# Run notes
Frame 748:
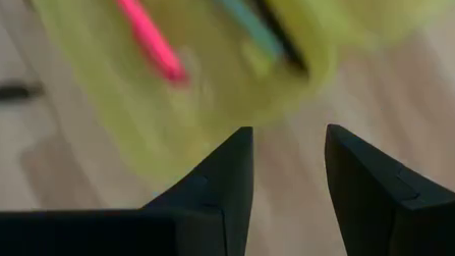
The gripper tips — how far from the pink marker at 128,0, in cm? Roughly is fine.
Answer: 18 cm.
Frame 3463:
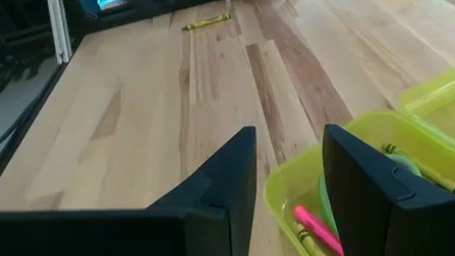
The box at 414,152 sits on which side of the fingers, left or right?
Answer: Right.
